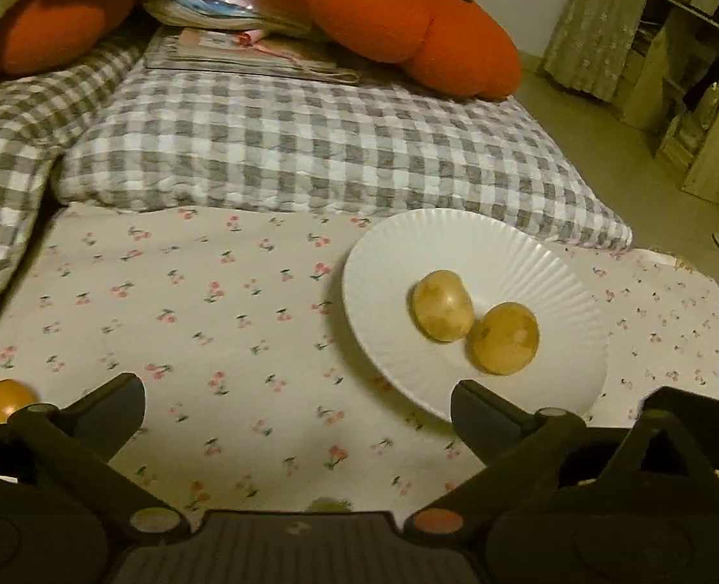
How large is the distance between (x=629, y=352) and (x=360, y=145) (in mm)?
320

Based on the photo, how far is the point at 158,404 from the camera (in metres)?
0.274

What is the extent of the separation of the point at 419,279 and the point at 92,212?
0.286 meters

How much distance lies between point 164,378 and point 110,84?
0.397 meters

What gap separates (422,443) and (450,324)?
0.271 ft

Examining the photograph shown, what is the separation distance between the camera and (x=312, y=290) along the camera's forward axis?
1.201 ft

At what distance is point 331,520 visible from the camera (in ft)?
0.204

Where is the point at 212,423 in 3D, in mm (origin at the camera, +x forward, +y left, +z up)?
(275, 88, -81)

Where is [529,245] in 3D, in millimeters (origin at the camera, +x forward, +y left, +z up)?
(399, -149, 39)

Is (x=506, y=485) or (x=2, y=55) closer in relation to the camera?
(x=506, y=485)

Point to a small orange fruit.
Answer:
(10, 399)

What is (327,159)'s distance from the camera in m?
0.409

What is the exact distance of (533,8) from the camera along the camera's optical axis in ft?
6.409

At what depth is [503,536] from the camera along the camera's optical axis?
0.191 feet

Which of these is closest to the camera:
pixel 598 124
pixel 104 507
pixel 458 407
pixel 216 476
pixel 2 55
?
pixel 104 507

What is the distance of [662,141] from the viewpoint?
1710 millimetres

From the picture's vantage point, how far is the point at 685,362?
40.9cm
